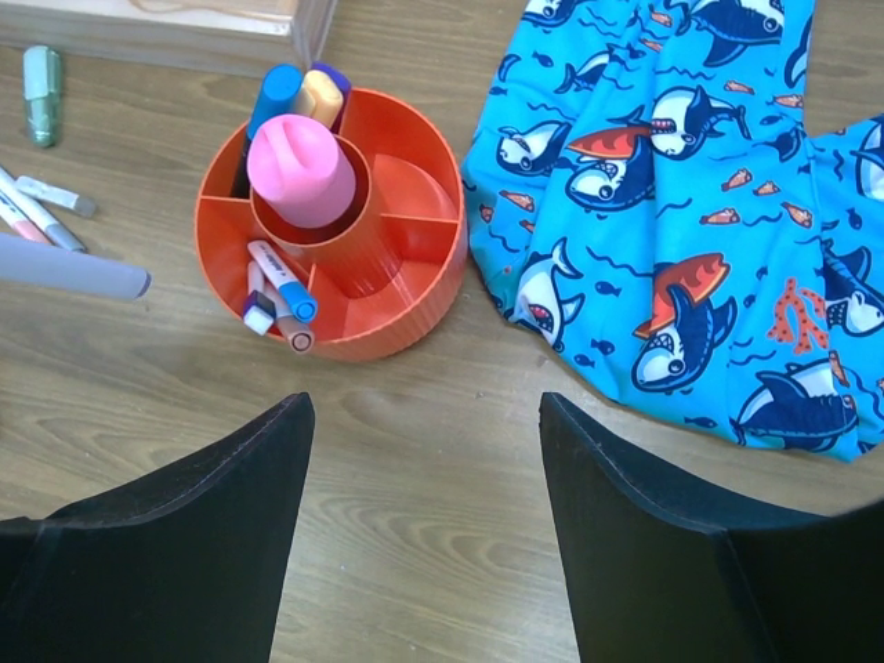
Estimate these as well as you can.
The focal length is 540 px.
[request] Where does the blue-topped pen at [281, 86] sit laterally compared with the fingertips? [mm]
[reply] 68 mm left
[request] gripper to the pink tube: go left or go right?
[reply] Left
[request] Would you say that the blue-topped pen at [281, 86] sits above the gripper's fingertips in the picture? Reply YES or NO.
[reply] YES
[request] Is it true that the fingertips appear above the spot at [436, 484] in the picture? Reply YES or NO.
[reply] YES
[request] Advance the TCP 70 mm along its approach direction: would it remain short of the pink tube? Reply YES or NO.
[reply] YES
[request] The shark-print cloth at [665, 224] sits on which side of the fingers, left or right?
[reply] Right
